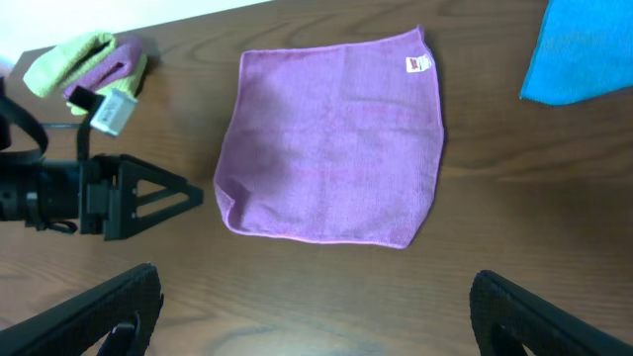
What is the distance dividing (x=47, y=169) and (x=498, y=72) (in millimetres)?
482

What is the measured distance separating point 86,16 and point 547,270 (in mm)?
986

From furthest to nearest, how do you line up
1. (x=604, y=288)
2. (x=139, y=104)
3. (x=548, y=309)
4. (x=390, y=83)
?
(x=139, y=104) > (x=390, y=83) > (x=604, y=288) > (x=548, y=309)

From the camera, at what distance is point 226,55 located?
564 mm

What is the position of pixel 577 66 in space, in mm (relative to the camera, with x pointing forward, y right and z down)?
(338, 280, -117)

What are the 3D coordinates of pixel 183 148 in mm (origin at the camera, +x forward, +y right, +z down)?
(511, -208, -44)

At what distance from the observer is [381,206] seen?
362mm

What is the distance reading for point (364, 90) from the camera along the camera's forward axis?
0.430 m

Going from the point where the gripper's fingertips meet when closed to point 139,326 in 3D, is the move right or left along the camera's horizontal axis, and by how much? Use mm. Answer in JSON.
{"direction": "left", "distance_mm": 46}

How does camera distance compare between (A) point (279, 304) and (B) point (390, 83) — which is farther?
(B) point (390, 83)

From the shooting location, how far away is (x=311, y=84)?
1.536ft

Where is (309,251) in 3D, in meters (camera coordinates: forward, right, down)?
(0.375, -0.005, 0.088)

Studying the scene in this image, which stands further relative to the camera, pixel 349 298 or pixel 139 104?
pixel 139 104

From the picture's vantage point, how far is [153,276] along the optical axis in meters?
0.091

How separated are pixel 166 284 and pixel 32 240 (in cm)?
31.8

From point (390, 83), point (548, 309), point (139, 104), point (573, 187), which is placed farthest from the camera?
point (139, 104)

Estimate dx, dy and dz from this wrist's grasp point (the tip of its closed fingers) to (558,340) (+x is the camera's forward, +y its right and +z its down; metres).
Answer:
(-0.033, 0.048, -0.003)

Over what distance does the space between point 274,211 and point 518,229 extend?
0.268m

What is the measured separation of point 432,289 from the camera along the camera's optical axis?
12.50 inches

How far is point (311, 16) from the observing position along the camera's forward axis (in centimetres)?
53.2

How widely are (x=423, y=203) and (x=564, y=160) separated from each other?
145 mm

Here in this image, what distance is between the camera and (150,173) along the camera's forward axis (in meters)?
0.290

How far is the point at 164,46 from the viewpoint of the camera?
0.641m

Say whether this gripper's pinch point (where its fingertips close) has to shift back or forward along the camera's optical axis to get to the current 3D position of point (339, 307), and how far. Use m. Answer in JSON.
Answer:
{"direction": "forward", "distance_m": 0.246}

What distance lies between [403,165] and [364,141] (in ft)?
0.190

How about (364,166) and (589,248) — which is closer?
(589,248)

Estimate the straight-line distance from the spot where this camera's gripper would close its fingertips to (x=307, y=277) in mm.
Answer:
282
